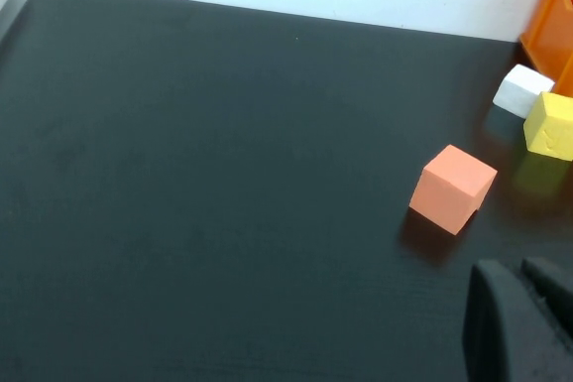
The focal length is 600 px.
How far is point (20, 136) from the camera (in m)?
0.413
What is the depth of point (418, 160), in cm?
46.4
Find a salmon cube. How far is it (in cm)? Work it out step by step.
Position in the image: (453, 189)
Opposite edges: (431, 221), (470, 155)
Size in the image = sqrt((470 - 431)^2 + (221 - 155)^2) = 77 px
Physical size ≈ 5.2 cm
Depth = focal length * physical size / size in the image = 600 * 5.2 / 77 = 40.5 cm
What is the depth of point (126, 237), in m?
0.359
